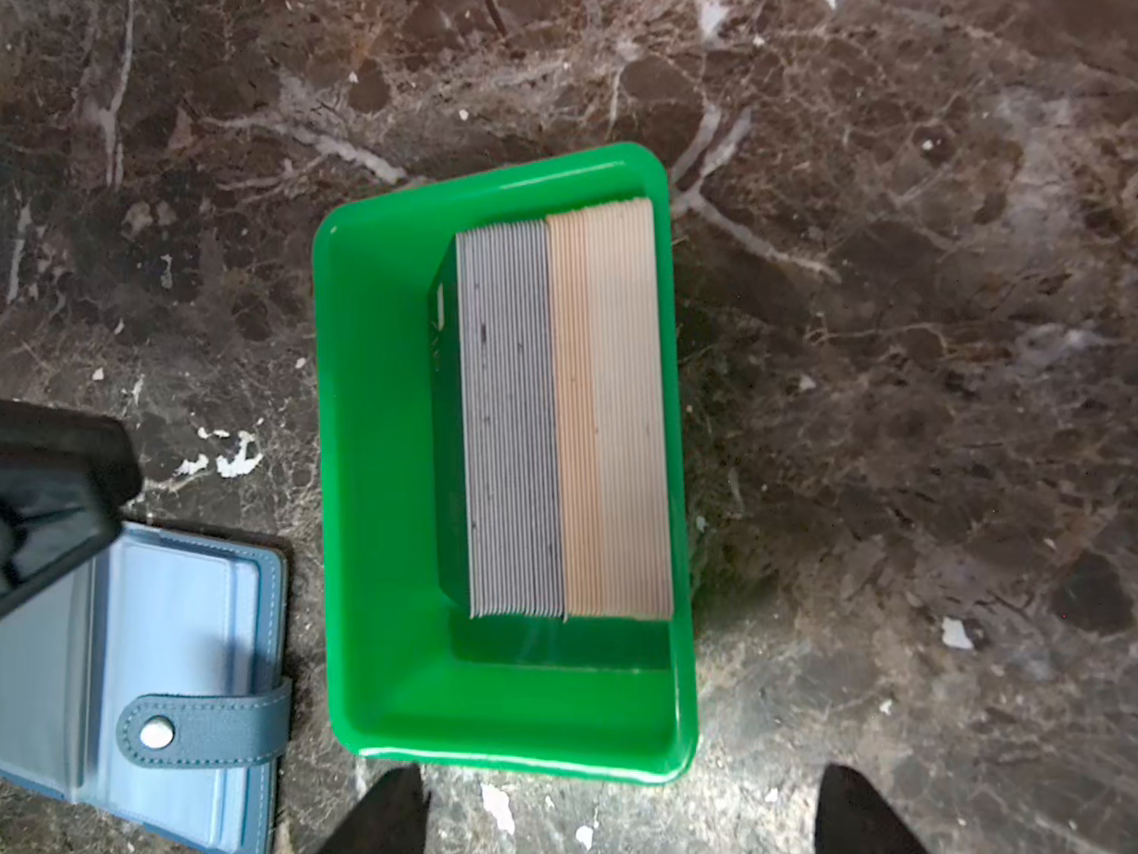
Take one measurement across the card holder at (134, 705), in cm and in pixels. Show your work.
True span ≈ 10.2 cm
Edge pixels: (112, 813), (165, 530)
Span in pixels = √((165 - 112)² + (813 - 530)²) = 288 px
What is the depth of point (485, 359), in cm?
14.6
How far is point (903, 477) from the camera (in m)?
0.157
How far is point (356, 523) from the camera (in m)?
0.166
